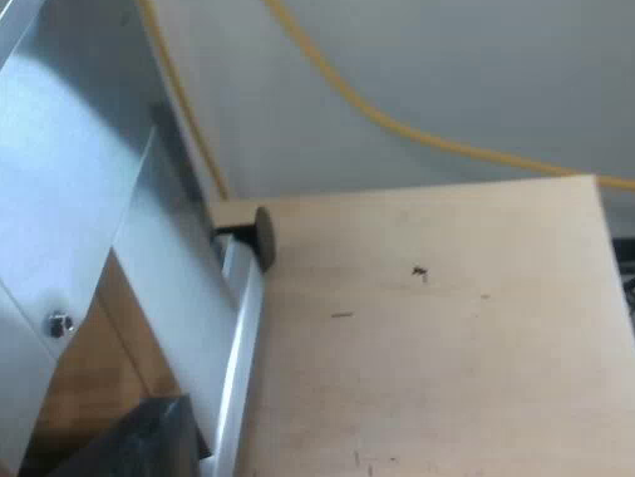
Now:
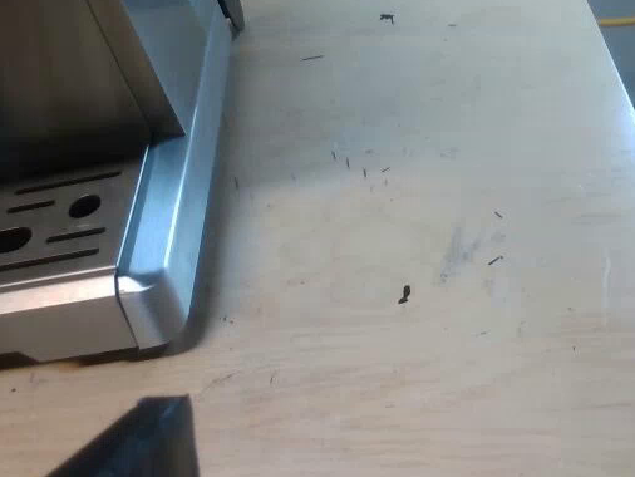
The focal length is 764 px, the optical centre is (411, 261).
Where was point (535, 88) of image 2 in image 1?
[565, 401]
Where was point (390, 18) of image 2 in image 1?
[423, 273]
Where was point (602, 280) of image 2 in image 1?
out of view
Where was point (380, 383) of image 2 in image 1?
out of view
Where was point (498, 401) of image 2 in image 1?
out of view
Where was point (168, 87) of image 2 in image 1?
[201, 414]
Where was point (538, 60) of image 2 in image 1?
[570, 363]
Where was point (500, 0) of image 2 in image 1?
[534, 271]
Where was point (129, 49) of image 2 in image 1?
[168, 395]
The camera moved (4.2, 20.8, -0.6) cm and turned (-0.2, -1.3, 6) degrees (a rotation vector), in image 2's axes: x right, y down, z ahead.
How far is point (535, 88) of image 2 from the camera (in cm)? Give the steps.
In image 1: (565, 401)
Lens distortion: small
Corrected for the turn = (565, 401) rotated by (0.2, 1.3, -6) degrees = (597, 381)
Shift in y = 381 − 88 = 293 px
Pixels from centre = 381 − 261 = 120 px
Depth = (focal length × move down − pixels from centre × move ahead) ÷ shift = (764 × 20.8 − 120 × (-0.6)) ÷ 293 = (15891.2 − (-72)) ÷ 293 = 15963.2 ÷ 293 = 54.5 cm
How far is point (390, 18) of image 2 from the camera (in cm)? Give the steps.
In image 1: (423, 273)
Lens distortion: small
Corrected for the turn = (423, 273) rotated by (0.2, 1.3, -6) degrees = (441, 268)
Shift in y = 268 − 18 = 250 px
Pixels from centre = 268 − 261 = 7 px
Depth = (focal length × move down − pixels from centre × move ahead) ÷ shift = (764 × 20.8 − 7 × (-0.6)) ÷ 250 = (15891.2 − (-4.2)) ÷ 250 = 15895.4 ÷ 250 = 63.6 cm
